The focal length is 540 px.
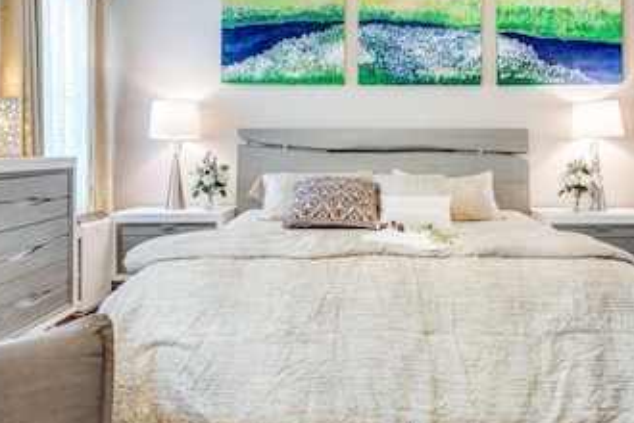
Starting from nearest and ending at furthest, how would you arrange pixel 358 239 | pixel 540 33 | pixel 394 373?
pixel 394 373, pixel 358 239, pixel 540 33

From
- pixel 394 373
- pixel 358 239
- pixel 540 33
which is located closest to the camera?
pixel 394 373

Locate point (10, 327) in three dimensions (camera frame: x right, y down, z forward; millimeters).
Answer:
(-1417, 519, 2818)

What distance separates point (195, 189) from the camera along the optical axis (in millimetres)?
3958

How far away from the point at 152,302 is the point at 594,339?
1.60m

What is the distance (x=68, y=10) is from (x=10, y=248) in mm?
1812

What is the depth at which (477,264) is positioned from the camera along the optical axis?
213cm

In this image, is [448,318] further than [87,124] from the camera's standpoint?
No

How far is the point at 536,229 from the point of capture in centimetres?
273

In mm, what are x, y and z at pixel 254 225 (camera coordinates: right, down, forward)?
(-330, 63, 3092)

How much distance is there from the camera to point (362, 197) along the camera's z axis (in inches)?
128

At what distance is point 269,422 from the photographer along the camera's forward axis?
2024 mm

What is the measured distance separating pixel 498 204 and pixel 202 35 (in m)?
2.55

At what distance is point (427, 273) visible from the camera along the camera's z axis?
6.91ft

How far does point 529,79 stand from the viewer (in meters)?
3.84

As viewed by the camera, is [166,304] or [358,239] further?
[358,239]

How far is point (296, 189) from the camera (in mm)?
3430

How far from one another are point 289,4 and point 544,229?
8.14 feet

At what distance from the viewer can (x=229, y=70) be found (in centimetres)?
407

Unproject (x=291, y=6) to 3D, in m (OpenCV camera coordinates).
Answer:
(-0.19, -1.54, 3.96)

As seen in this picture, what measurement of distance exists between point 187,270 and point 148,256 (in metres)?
0.23

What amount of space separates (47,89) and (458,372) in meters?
3.04
